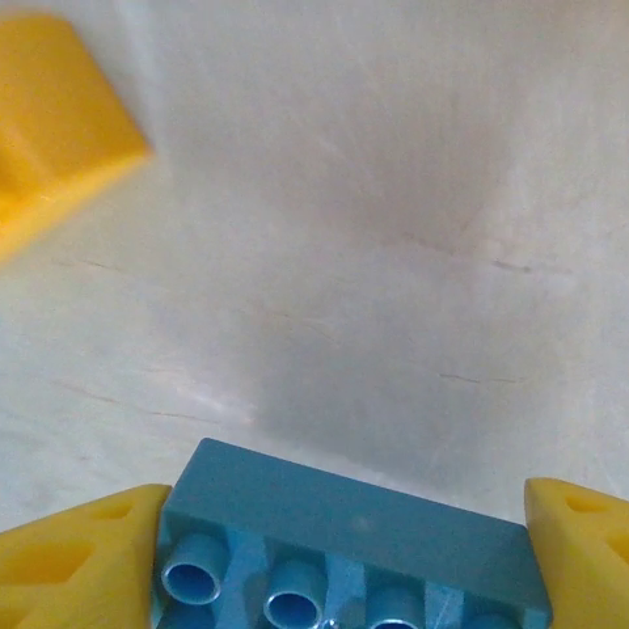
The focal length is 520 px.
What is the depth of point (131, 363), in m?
0.12
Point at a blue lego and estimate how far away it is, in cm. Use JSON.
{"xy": [273, 543], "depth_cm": 8.0}
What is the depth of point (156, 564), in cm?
8.2
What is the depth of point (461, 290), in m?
0.11
